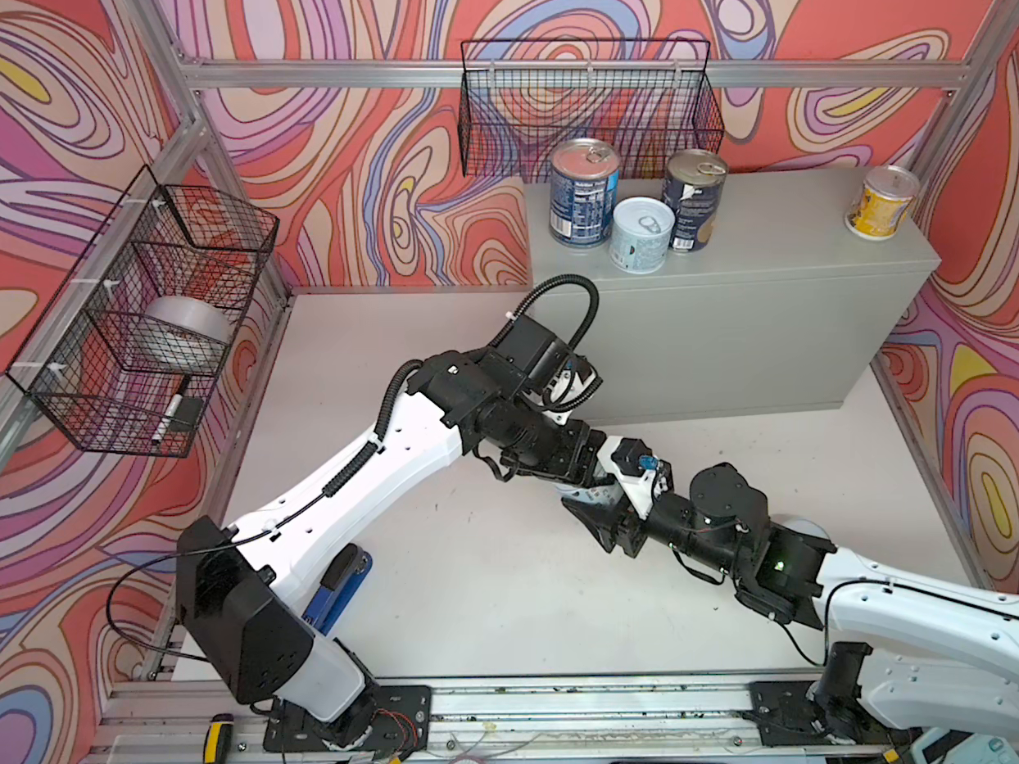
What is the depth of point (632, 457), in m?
0.611
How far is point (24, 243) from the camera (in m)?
0.654
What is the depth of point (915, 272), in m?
0.815
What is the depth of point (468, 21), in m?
0.895
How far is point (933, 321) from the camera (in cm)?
102.9
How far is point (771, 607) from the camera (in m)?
0.574
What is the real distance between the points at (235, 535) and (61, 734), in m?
0.515
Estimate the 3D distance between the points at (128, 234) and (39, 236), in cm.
10.3
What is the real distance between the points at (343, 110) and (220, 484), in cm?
65.4
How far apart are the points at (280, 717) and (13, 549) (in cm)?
35.4
